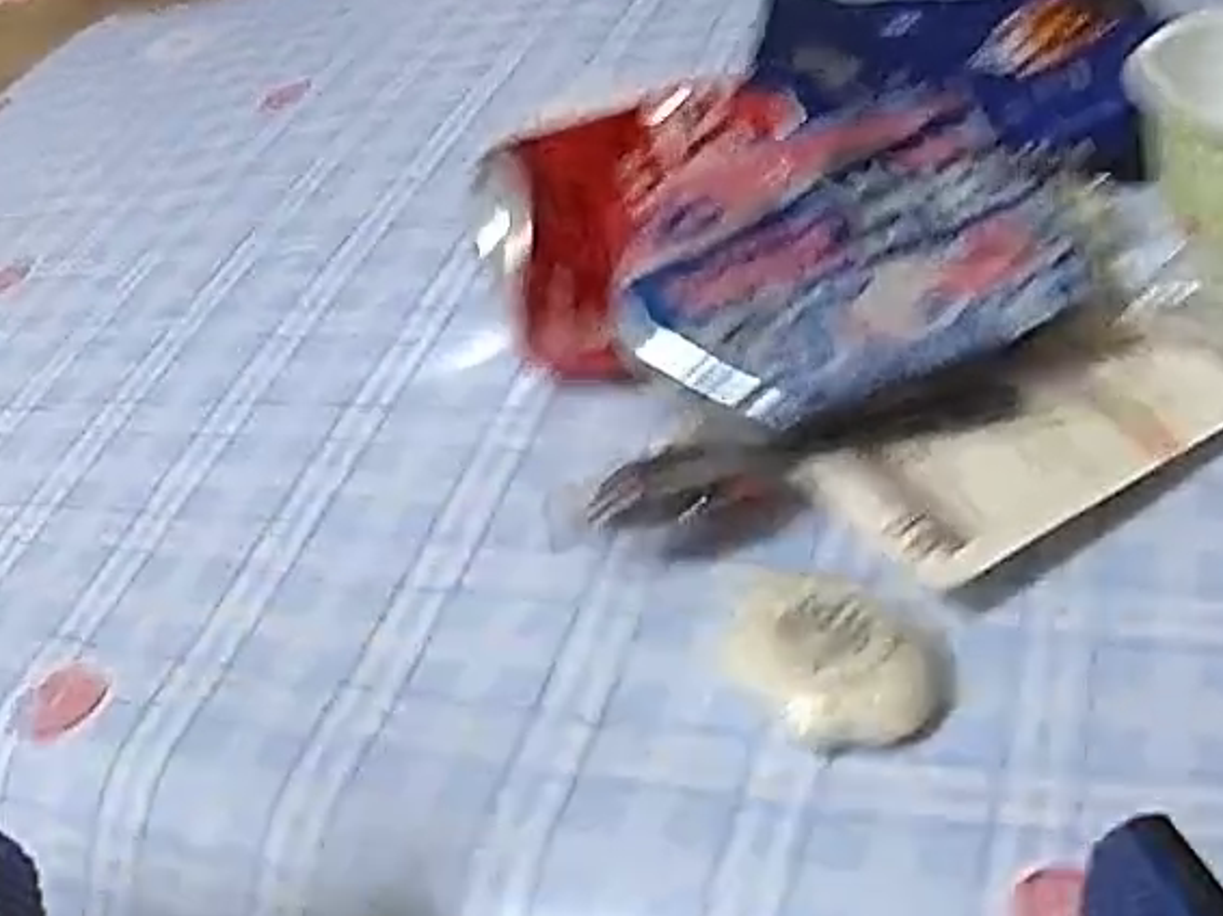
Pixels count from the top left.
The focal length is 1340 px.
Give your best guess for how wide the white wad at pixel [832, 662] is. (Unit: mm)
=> 35 mm
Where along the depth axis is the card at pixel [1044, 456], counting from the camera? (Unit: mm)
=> 296 mm
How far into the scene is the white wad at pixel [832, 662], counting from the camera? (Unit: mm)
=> 269 mm
